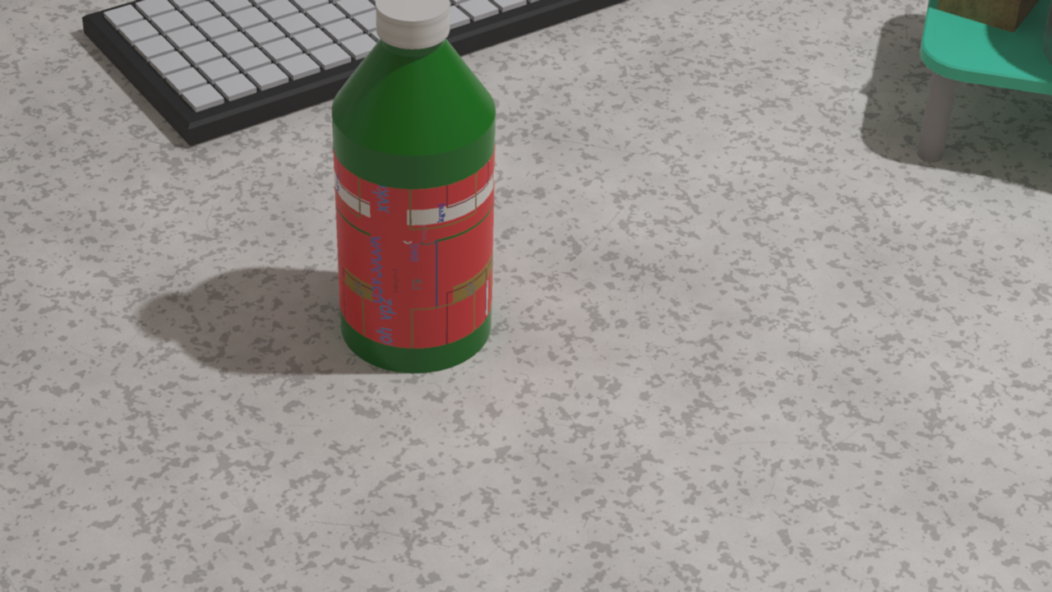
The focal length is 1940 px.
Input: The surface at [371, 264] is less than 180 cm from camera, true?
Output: Yes.
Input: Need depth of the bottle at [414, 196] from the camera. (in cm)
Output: 80.6
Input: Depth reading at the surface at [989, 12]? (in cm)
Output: 98.9
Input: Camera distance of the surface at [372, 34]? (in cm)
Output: 105.9
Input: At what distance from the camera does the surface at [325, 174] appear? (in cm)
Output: 98.4
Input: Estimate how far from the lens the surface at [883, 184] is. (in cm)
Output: 99.1
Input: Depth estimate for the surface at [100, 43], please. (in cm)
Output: 106.1
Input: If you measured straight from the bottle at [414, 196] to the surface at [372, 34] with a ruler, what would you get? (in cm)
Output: 27.5
